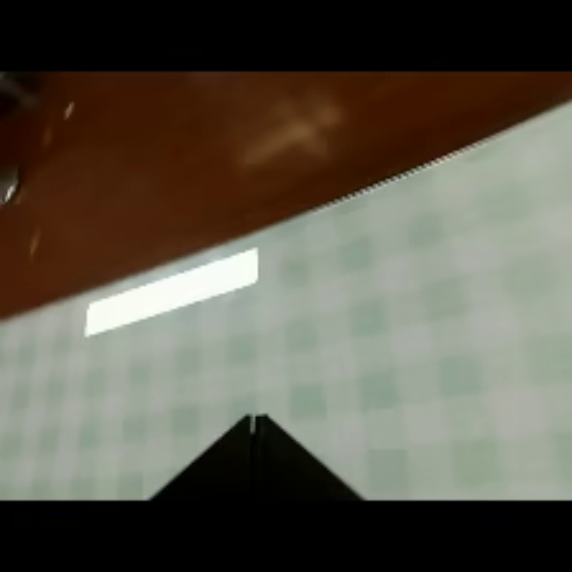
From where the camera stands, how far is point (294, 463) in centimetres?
15.3
